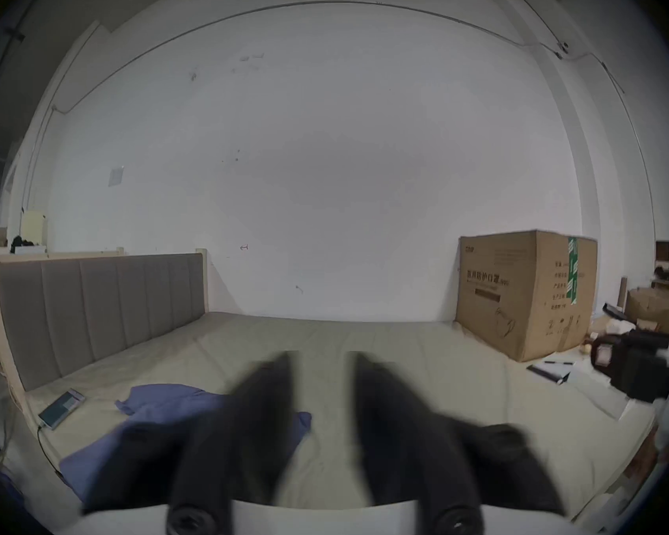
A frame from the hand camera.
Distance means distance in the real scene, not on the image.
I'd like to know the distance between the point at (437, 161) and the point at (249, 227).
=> about 1.18 metres
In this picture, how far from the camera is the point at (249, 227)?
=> about 1.21 metres
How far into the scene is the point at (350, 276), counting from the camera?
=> about 1.22 metres
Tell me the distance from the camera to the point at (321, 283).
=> about 1.23 metres
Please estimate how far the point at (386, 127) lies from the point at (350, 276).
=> about 0.91 metres
